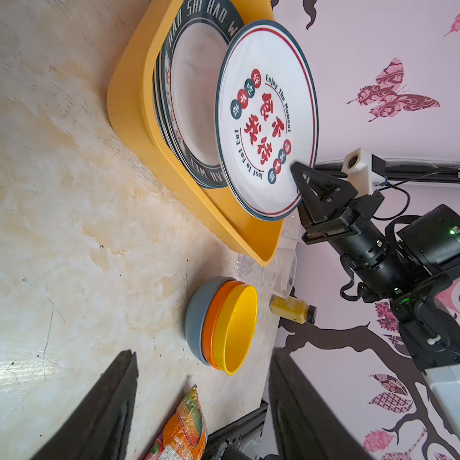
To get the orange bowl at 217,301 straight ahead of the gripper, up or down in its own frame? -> In gripper coordinates, pointing straight at the orange bowl at 217,301 requires the gripper to move down.
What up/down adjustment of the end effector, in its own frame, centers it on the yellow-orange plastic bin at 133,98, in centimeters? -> The up/down move of the end effector in its own frame that lines it up with the yellow-orange plastic bin at 133,98 is 7.8 cm up.
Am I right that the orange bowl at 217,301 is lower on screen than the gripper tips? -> No.
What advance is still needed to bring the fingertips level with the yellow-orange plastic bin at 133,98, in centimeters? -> Measured along the approach axis, the fingertips are short of the yellow-orange plastic bin at 133,98 by 13.8 cm.
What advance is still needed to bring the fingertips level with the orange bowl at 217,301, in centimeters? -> Measured along the approach axis, the fingertips are short of the orange bowl at 217,301 by 19.1 cm.
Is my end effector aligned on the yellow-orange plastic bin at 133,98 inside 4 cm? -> no
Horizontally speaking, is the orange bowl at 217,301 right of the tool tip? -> yes
